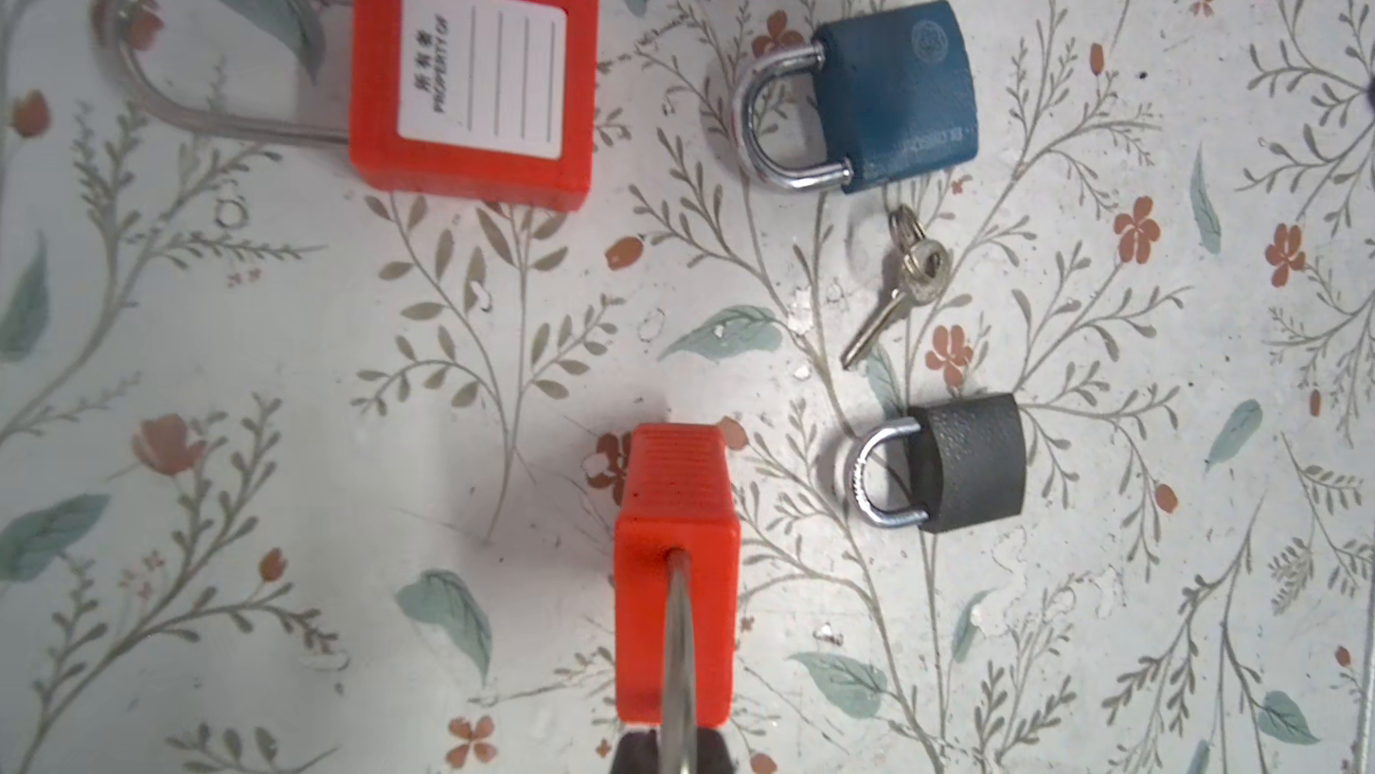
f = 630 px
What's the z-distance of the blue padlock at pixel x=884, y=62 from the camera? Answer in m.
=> 0.150 m
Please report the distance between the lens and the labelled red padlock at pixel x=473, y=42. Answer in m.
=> 0.121 m
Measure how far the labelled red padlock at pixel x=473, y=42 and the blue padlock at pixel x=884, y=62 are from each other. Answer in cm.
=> 9.4 cm
